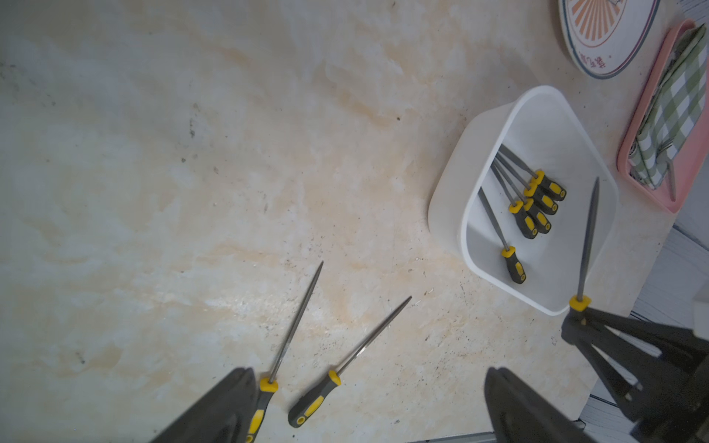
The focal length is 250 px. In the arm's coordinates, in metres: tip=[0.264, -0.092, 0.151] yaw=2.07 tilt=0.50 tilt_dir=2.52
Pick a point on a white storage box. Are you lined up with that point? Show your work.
White storage box: pixel (535, 125)
Going straight down, the gripper lands at: (290, 253)
Gap right in the picture ≈ 0.242 m
Gap up in the picture ≈ 0.104 m
Picture right, in the arm's axes = (cos(yaw), sin(yaw)) = (cos(2.07), sin(2.07)) = (-0.479, 0.878)
Picture up, in the arm's axes = (-sin(yaw), cos(yaw)) = (-0.878, -0.479)
Move = gap right × picture right + gap up × picture up = 0.242 × (-0.479, 0.878) + 0.104 × (-0.878, -0.479) = (-0.207, 0.163) m
Goal = tip + move = (0.264, -0.092) + (-0.207, 0.163) = (0.057, 0.071) m
Length of the move = √((-0.207)² + 0.163²) = 0.263 m
Lined up (within 0.02 m)? 0.263 ≥ 0.02, so no
